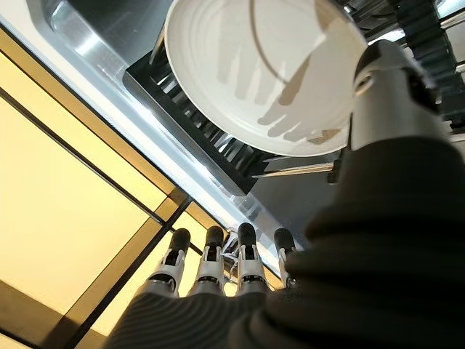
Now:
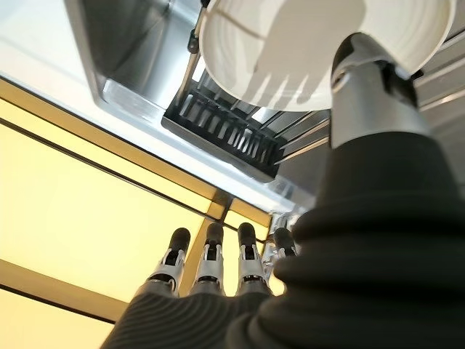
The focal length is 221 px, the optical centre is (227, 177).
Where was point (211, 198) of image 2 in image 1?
[165, 193]
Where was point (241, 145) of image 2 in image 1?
[219, 143]
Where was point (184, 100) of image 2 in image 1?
[158, 64]
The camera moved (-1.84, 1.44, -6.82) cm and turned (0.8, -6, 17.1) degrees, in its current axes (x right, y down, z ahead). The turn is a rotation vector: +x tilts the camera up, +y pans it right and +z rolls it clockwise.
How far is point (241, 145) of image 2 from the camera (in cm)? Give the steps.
Match in image 1: (219, 143)
Lens distortion: small
Without the rotation = (219, 143) rotated by (-0.8, 6, -17.1) degrees = (233, 147)
Parallax in x = 233 - 241 = -8 px, too small to triangulate
Estimated depth ≈ 33.6 cm
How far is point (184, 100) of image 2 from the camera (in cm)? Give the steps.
Match in image 1: (158, 64)
Lens distortion: small
Without the rotation = (158, 64) rotated by (-0.8, 6, -17.1) degrees = (155, 92)
Parallax in x = 155 - 184 = -29 px
Pixels from centre = 155 - 227 = -72 px
Depth = (focal length × move right - pixels from centre × move ahead) / parallax = (221 × (-1.84) - (-72) × (-6.82)) / (-29) = (-406.64 - 491.04) / (-29) = -897.68 / (-29) = 31.0 cm
